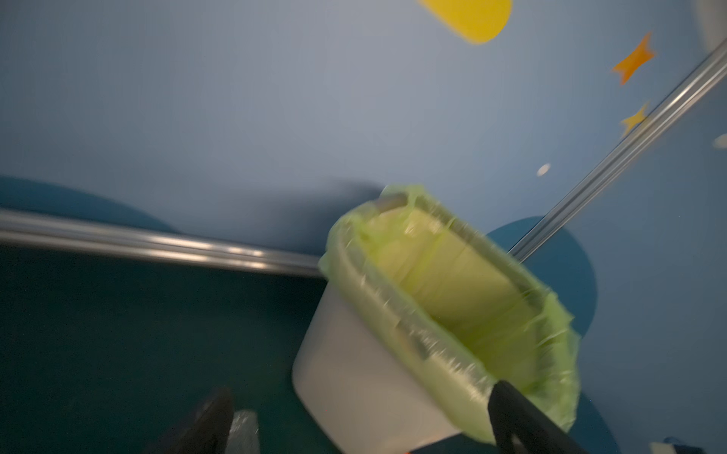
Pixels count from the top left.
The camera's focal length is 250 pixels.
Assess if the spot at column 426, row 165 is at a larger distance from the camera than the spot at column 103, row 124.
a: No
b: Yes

b

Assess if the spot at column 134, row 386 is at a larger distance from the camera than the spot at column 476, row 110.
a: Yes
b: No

b

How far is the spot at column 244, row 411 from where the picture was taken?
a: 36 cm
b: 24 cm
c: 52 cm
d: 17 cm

a

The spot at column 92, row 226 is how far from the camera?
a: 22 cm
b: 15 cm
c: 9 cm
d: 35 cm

d

